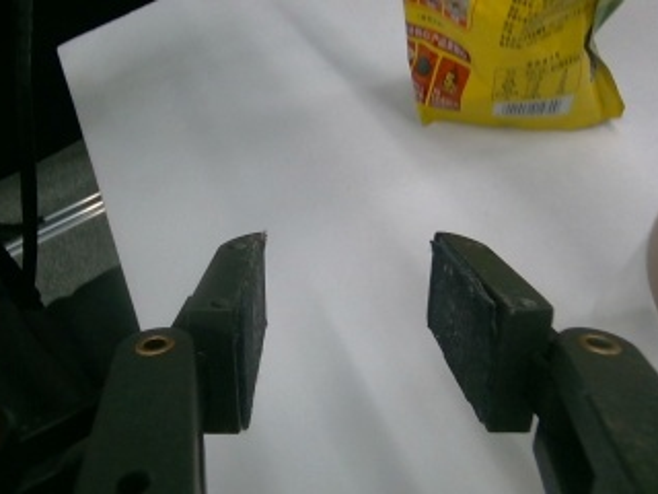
[INFO] depth to the point at (510,108): 22 centimetres
[INFO] the point at (56,270) vs the point at (535,324) farther: the point at (56,270)
[INFO] depth offset the point at (79,210) relative to the point at (239,315): 113 centimetres
[INFO] camera range to the point at (587,215): 20 centimetres
[INFO] sensor-to-point at (122,81) distance: 32 centimetres
